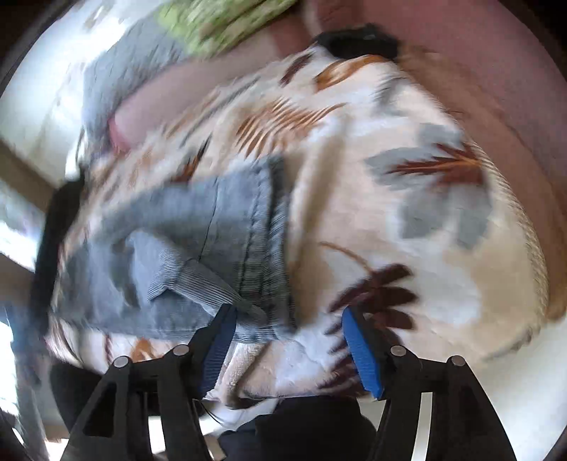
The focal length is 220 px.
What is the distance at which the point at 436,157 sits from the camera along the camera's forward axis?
13.8 cm

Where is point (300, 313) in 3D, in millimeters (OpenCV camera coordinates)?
(8, 41, 135)

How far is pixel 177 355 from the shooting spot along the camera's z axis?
2.66 inches

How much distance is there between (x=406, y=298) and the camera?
118mm

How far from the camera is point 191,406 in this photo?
1.85 inches

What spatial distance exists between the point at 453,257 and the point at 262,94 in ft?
1.053

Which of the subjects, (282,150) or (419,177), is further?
(282,150)

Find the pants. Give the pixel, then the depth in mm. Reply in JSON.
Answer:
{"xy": [198, 248], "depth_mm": 175}

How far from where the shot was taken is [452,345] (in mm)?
97

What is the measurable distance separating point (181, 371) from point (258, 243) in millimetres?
107

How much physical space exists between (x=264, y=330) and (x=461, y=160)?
8.06 inches

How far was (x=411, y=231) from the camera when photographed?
5.09 inches

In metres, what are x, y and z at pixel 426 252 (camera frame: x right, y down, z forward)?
(0.090, 0.002, 0.122)

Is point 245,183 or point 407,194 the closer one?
point 407,194

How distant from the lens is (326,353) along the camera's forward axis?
12.1 cm

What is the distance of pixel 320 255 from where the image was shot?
0.143 metres

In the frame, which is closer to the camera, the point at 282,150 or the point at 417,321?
the point at 417,321

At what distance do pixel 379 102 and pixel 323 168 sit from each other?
118 millimetres
